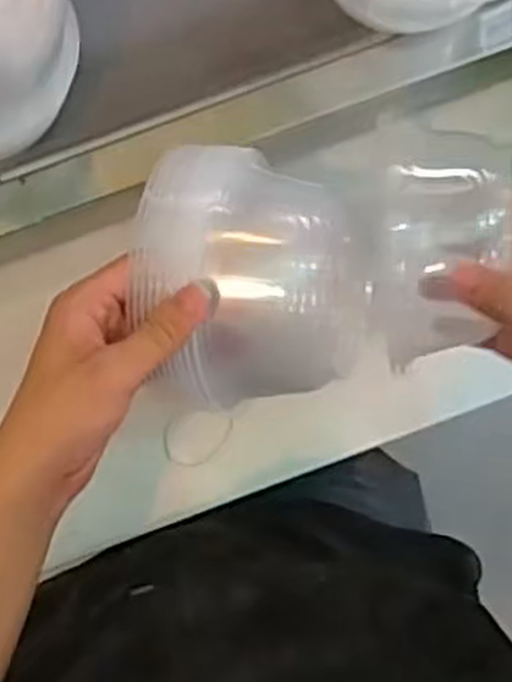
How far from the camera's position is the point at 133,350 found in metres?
0.405

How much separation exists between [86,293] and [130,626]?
0.502ft

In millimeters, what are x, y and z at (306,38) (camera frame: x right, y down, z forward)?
(27, -174, 544)

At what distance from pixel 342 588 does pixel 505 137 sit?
1.287ft

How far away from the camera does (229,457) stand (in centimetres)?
64.3

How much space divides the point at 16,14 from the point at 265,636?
1.016 feet

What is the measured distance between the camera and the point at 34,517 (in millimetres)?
402

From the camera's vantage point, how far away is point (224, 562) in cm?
44.6

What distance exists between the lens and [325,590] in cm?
40.1

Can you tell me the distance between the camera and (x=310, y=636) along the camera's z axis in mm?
373

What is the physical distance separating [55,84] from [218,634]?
0.294 metres

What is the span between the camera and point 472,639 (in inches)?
13.83

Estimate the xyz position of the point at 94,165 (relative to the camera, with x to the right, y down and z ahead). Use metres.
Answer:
(-0.108, -0.116, 0.600)

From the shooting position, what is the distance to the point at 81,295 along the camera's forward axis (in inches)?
16.64

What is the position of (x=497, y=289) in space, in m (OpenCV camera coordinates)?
(0.108, -0.023, 0.441)

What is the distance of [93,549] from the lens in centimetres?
60.2
